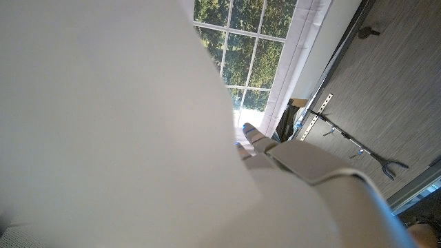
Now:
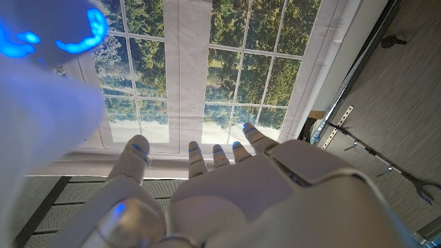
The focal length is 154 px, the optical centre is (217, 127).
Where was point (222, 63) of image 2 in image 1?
[206, 42]
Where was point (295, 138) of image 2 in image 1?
[278, 120]
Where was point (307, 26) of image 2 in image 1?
[289, 8]
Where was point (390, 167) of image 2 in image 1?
[361, 149]
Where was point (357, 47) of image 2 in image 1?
[337, 37]
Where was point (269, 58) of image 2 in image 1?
[253, 39]
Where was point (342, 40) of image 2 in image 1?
[321, 23]
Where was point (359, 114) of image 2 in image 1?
[337, 101]
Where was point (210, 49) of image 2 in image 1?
[195, 27]
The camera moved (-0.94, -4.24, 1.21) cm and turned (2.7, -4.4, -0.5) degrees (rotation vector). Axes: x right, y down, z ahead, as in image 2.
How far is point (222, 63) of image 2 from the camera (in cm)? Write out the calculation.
Match in image 1: (206, 42)
Lens distortion: small, but non-square pixels can throw off triangulation
Estimated depth ≈ 56.7 cm
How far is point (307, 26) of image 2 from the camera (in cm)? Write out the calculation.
Match in image 1: (289, 8)
Lens distortion: small, but non-square pixels can throw off triangulation
Estimated depth ≈ 56.5 cm
